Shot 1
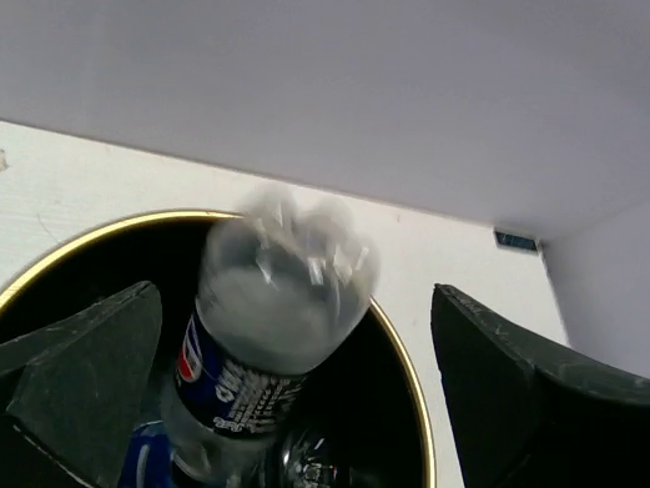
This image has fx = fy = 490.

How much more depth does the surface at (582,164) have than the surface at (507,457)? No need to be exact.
It's 60 cm farther away.
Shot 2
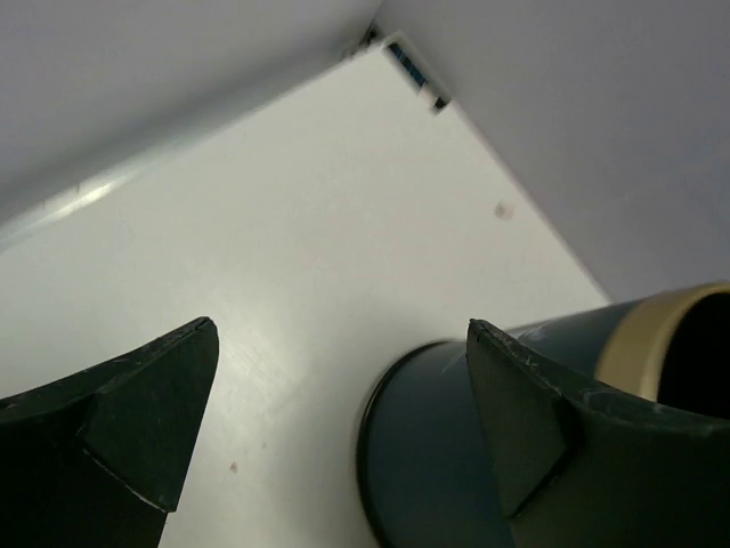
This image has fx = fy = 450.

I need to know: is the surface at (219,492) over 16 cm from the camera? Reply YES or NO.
YES
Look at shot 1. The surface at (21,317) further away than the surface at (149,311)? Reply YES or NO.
YES
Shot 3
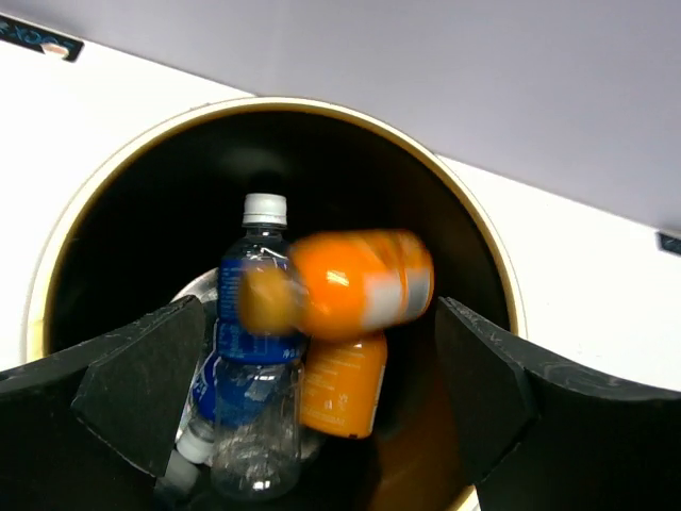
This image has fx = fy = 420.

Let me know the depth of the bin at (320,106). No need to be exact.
The bin at (320,106) sits about 22 cm away.
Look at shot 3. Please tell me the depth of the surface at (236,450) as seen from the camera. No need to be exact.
The camera is 29 cm from the surface at (236,450).
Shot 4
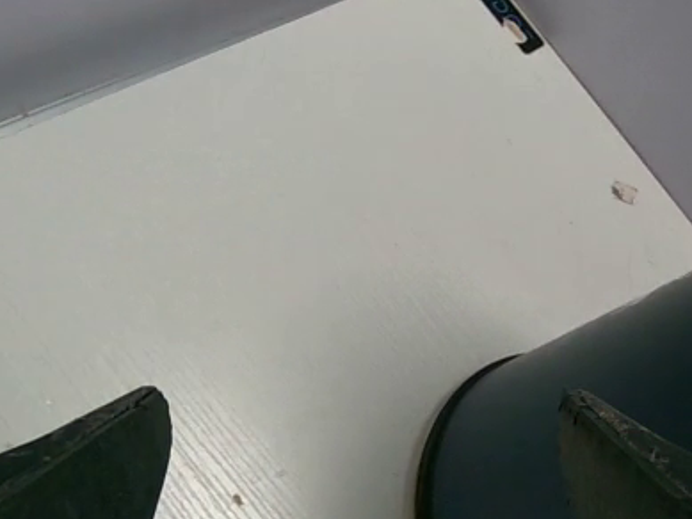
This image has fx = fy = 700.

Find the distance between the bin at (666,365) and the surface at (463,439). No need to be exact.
Estimated: 16 cm.
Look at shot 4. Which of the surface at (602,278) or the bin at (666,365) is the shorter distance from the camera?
The bin at (666,365) is in front.
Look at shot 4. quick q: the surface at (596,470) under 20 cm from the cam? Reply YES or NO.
YES
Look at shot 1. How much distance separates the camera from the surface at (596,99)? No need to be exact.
Roughly 57 cm.
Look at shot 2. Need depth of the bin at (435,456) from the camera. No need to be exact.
About 31 cm from the camera.
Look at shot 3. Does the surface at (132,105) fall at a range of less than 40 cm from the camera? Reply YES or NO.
NO
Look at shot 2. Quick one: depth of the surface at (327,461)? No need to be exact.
40 cm from the camera.
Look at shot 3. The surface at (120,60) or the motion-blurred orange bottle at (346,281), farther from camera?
I think the surface at (120,60).
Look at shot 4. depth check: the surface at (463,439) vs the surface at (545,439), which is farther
The surface at (463,439).
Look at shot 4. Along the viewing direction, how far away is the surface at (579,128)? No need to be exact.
63 cm, roughly.
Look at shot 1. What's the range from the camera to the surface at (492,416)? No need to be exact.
Around 10 cm.
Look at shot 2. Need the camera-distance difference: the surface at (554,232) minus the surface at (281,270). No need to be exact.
About 18 cm further away.
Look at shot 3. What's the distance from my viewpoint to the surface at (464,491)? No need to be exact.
19 cm, roughly.
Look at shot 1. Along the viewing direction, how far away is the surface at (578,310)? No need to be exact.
87 cm or so.
